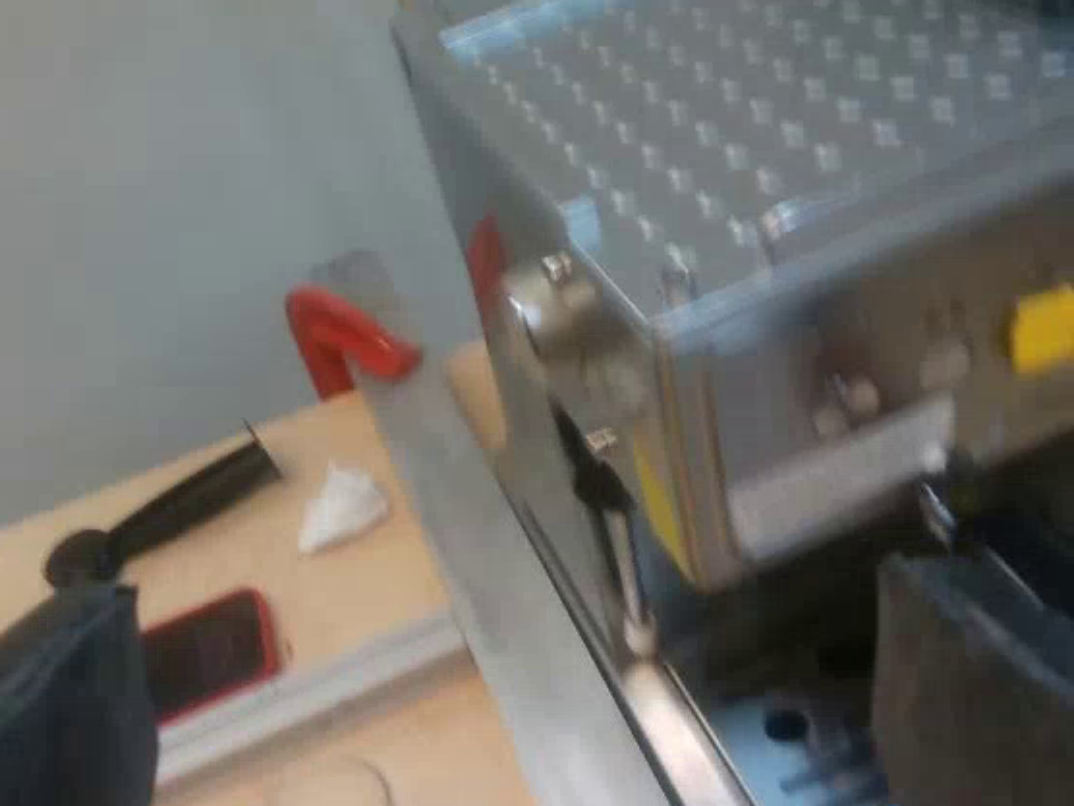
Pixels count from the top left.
Question: If the camera pans left, will the espresso machine seen at [862, 306] drift toward the middle of the frame?
Answer: no

Question: If the red clamp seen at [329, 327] were shoved to the left across the picture, would it head toward the edge or the middle?
Answer: the edge

Question: Taking x to grow rightward, would the offset dx = x_centre - x_object for the red clamp be negative or positive?
Answer: positive

